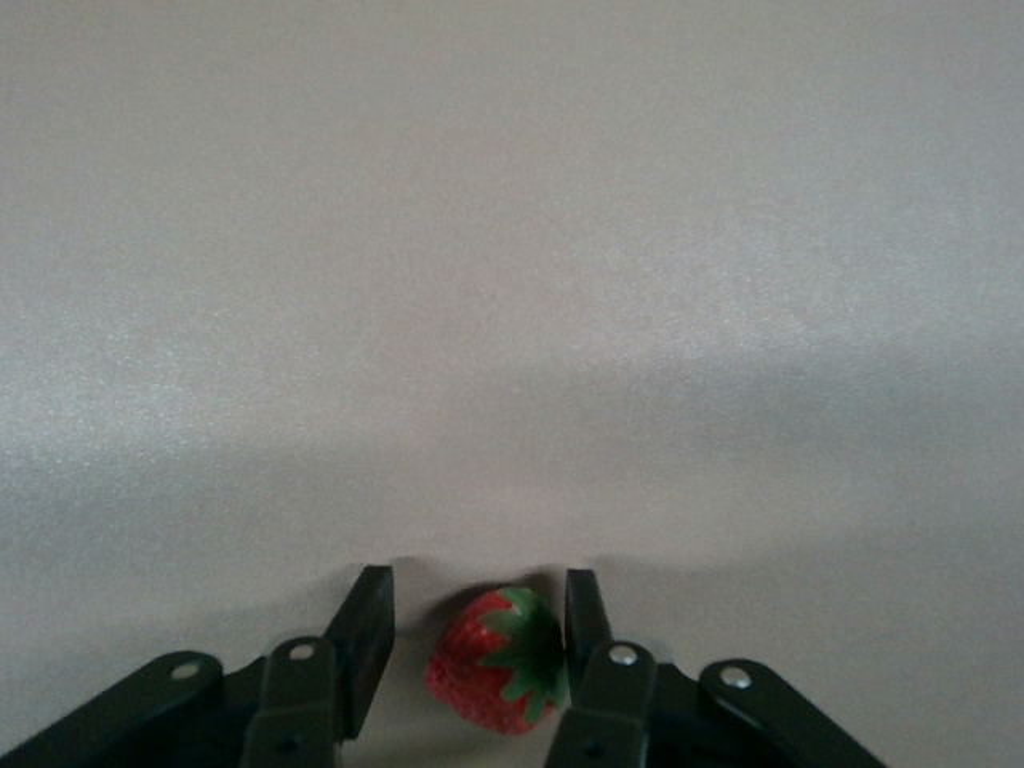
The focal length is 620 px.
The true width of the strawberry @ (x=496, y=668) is 3 centimetres.
